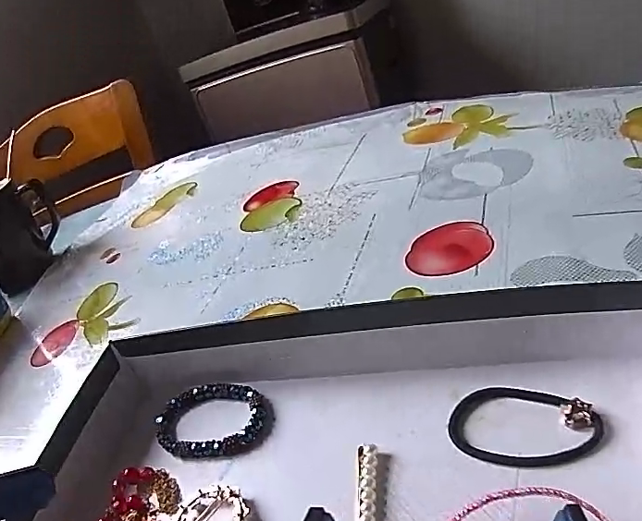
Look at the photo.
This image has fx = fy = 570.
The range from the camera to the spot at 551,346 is 0.230 meters.
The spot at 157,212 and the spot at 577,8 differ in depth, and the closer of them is the spot at 157,212.
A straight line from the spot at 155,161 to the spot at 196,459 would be 0.617 meters long.
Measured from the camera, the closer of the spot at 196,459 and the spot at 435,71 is the spot at 196,459.
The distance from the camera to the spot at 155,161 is 0.804 meters.
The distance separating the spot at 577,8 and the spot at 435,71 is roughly 0.386 meters.
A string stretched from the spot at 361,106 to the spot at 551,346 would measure 0.951 meters.
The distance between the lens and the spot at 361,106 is 1.115 meters.
